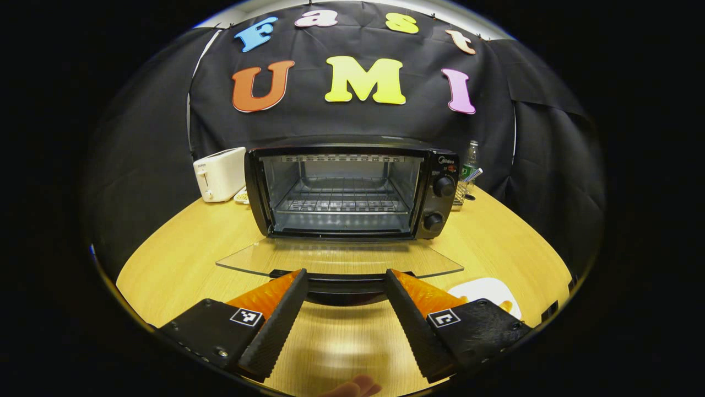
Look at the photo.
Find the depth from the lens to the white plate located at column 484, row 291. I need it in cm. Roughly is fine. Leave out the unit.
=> 17
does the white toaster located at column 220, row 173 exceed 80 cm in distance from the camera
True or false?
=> False
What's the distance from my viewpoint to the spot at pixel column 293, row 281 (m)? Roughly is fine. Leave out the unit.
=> 0.12
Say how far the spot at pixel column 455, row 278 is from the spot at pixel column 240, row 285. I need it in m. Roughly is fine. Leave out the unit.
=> 0.33
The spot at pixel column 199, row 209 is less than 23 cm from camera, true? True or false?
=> False
